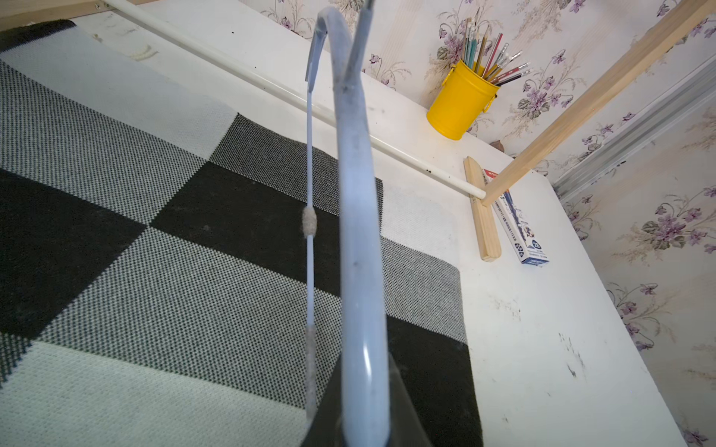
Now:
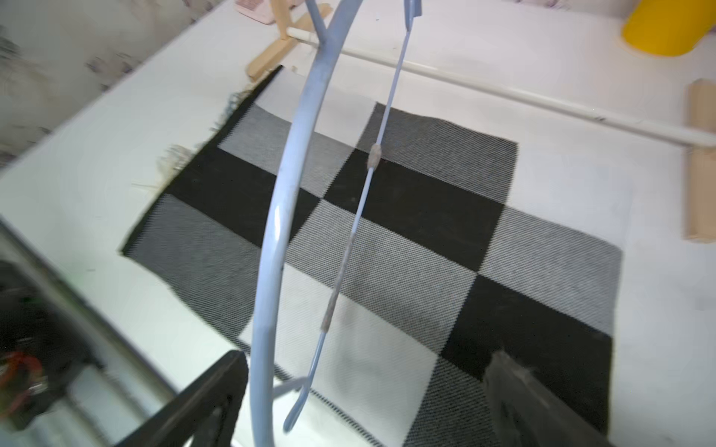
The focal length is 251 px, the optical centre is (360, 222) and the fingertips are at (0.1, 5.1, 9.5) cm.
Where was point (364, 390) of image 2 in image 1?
out of view
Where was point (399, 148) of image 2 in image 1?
[270, 170]
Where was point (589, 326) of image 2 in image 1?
[453, 339]
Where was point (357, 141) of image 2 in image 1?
[211, 153]
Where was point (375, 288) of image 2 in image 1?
[246, 352]
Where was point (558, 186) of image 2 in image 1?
[414, 219]
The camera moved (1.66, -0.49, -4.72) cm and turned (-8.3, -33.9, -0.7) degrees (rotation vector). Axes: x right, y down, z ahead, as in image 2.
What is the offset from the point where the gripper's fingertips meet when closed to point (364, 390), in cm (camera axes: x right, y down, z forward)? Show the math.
Match in image 1: out of view, so can't triangulate
Estimated depth: about 20.5 cm
Right of the camera: about 0.4 cm
Down from the camera: about 12.8 cm
Offset = (right, down, depth) - fingertips = (0.4, 12.8, 20.5) - (0.1, 5.1, 9.5) = (0.3, 7.7, 11.0) cm
Between the fingers? no
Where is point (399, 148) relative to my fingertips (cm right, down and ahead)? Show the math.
Match in image 1: (270, 170)
Lens distortion: small
Corrected for the turn = (270, 170) rotated by (8.3, 33.9, 0.7) degrees = (424, 132)
Shift in x = 424 - 399 = 25 px
Pixels from centre = 424 - 360 = 64 px
Depth = (focal length * move right - pixels from centre * move ahead) / shift = (251 * 1.66 - 64 * (-4.72)) / 25 = (416.66 - (-302.08)) / 25 = 718.74 / 25 = 28.7 cm
Right of the camera: about 4.5 cm
Down from the camera: about -7.9 cm
Offset = (right, down, depth) - fingertips = (4.5, -7.9, 28.7) - (0.1, 5.1, 9.5) = (4.4, -13.0, 19.2) cm
Between the fingers? no
